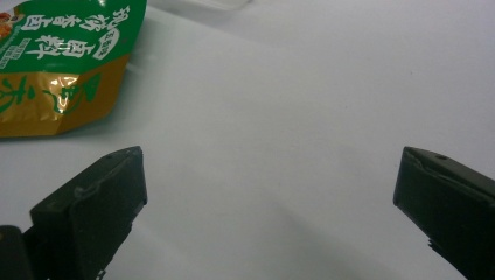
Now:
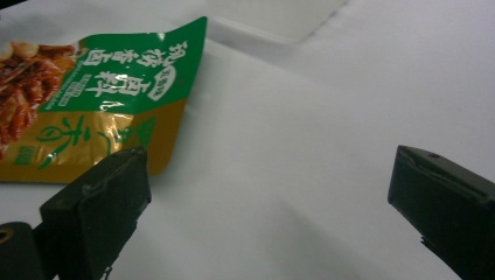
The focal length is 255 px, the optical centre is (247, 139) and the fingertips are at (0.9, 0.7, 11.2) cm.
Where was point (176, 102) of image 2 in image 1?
[119, 58]
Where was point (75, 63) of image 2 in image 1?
[11, 28]
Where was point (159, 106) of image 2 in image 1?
[103, 64]
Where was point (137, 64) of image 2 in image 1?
[79, 28]
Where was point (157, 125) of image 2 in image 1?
[101, 80]
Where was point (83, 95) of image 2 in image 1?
[23, 57]
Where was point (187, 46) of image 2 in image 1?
[129, 9]
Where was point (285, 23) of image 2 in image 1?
out of view
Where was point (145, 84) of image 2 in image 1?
[89, 46]
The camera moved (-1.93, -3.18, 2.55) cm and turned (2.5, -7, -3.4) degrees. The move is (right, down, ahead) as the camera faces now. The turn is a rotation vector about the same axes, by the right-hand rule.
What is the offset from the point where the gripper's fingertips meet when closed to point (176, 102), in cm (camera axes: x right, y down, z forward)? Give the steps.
In image 1: (119, 58)
Lens distortion: small
Corrected for the turn = (119, 58) rotated by (-2.5, 7, 3.4) degrees = (162, 68)
Parallax in y = 68 - 102 = -34 px
Pixels from centre = 68 - 139 = -71 px
Depth = (focal length * move down - pixels from centre * move ahead) / parallax = (255 * (-3.18) - (-71) * 2.55) / (-34) = (-810.9 - (-181.05)) / (-34) = -629.85 / (-34) = 18.5 cm
Right of the camera = (x - centre x) * depth / focal length = (176 - 247) * 18.5 / 255 = -5.2 cm
Down from the camera = (y - centre y) * depth / focal length = (102 - 139) * 18.5 / 255 = -2.7 cm
Offset = (right, down, depth) - fingertips = (-5.2, -2.7, 18.5) - (0.9, 0.7, 11.2) = (-6.1, -3.4, 7.3) cm
Between the fingers? no
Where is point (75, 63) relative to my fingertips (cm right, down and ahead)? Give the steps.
In image 1: (11, 28)
Lens distortion: small
Corrected for the turn = (11, 28) rotated by (-2.5, 7, 3.4) degrees = (72, 39)
Parallax in y = 39 - 63 = -24 px
Pixels from centre = 39 - 139 = -100 px
Depth = (focal length * move down - pixels from centre * move ahead) / parallax = (255 * (-3.18) - (-100) * 2.55) / (-24) = (-810.9 - (-255)) / (-24) = -555.9 / (-24) = 23.2 cm
Right of the camera ≈ -15.8 cm
Down from the camera ≈ -7.0 cm
Offset = (right, down, depth) - fingertips = (-15.8, -7.0, 23.2) - (0.9, 0.7, 11.2) = (-16.7, -7.7, 12.0) cm
Between the fingers? no
